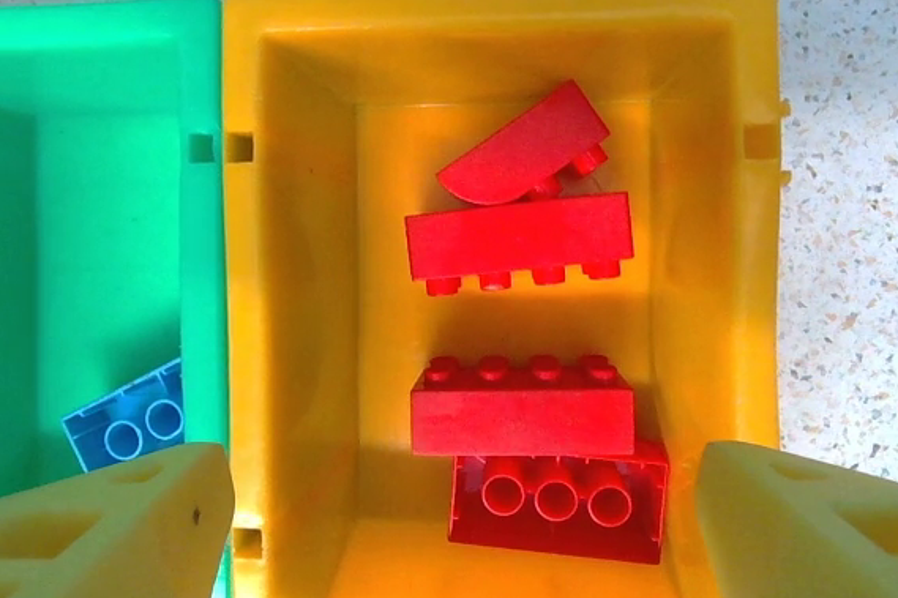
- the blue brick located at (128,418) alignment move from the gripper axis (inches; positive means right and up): [-4.3, -2.7]
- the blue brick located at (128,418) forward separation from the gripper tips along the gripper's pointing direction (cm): 8.6
